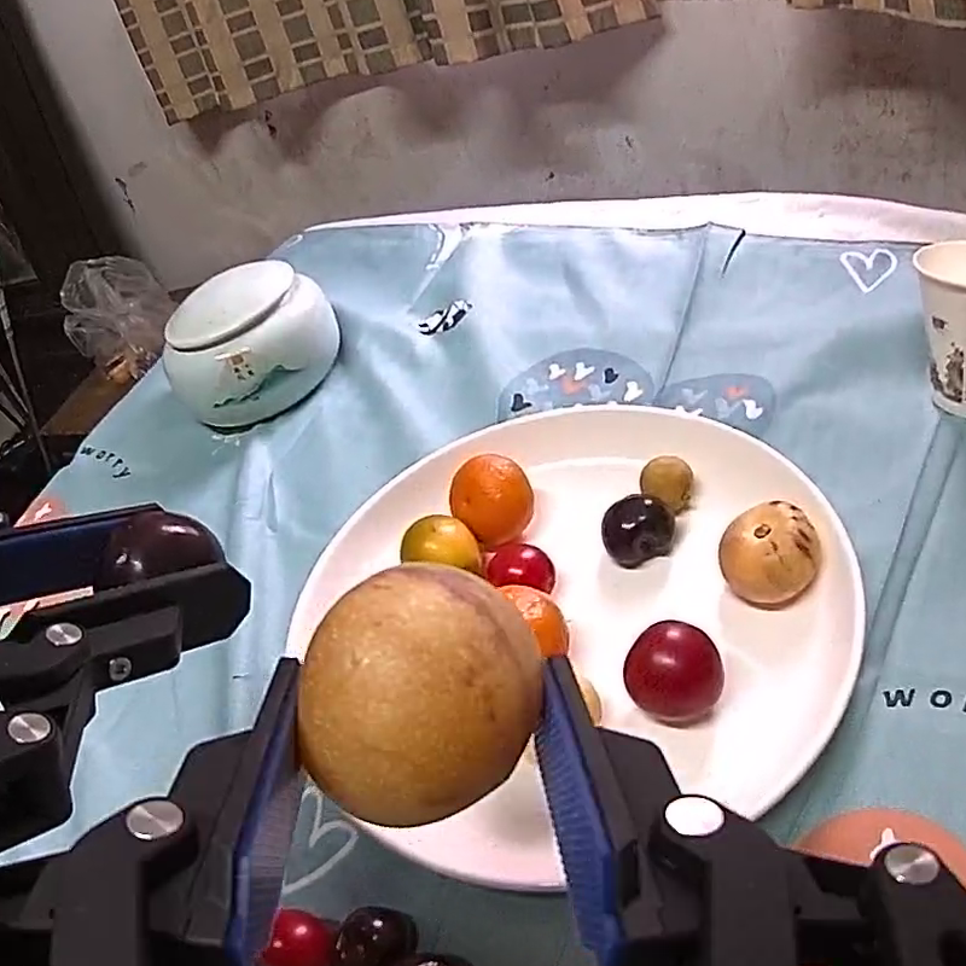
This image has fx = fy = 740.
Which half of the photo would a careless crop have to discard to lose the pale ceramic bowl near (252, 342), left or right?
left
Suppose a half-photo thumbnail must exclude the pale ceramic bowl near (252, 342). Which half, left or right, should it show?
right
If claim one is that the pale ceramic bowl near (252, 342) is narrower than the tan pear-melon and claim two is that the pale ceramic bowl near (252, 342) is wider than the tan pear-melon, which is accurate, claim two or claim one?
claim two
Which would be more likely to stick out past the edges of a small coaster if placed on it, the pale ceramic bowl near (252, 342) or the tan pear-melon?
the pale ceramic bowl
